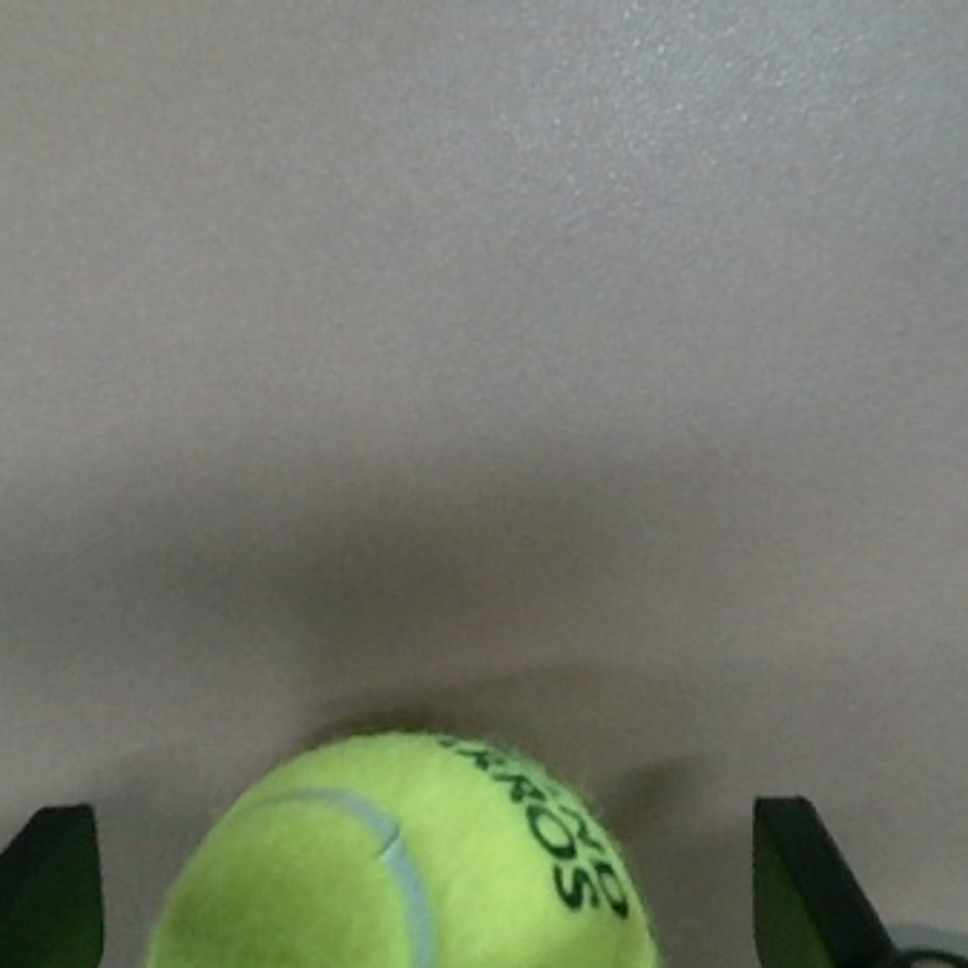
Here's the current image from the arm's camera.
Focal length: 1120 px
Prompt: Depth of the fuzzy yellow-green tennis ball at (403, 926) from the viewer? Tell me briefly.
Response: Looks like 13.2 centimeters.

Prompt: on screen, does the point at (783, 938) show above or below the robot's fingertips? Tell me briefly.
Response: In the image, the point at (783, 938) is below the robot's fingertips.

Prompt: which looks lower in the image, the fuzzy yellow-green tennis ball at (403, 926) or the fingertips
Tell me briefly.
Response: In the image, the fuzzy yellow-green tennis ball at (403, 926) appears lower than the fingertips.

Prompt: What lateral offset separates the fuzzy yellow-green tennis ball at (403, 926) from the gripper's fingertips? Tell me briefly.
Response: Looks like 0.1 centimeters left.

